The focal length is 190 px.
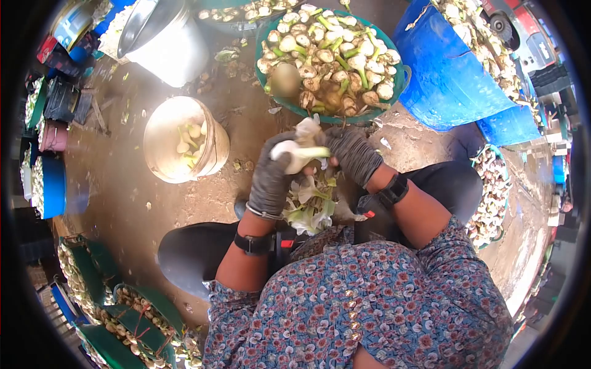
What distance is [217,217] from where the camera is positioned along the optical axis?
2.330 ft

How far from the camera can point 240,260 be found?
0.283 metres

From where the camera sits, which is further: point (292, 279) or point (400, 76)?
point (400, 76)

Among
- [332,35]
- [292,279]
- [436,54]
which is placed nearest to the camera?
[292,279]

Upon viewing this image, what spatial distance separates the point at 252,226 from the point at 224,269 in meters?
0.105

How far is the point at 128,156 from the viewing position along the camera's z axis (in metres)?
0.695

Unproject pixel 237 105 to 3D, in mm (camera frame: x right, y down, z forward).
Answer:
(-253, -282, 715)

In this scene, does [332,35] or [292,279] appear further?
[332,35]

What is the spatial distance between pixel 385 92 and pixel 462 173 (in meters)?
0.355

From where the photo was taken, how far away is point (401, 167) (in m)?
0.730

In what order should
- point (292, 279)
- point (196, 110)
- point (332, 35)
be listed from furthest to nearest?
point (196, 110) > point (332, 35) > point (292, 279)

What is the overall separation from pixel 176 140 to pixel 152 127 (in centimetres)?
15.7

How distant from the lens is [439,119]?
2.044ft

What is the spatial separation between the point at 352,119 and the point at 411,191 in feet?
1.081

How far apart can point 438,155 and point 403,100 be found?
0.324 metres

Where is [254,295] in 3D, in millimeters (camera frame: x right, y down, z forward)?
(-78, 213, 275)

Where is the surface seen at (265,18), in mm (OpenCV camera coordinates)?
(-127, -603, 535)

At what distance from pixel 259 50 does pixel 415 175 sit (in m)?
0.612

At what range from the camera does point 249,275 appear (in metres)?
0.282

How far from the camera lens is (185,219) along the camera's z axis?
0.702 metres

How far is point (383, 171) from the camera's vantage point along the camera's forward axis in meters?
0.289

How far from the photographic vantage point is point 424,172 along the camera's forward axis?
0.387 meters
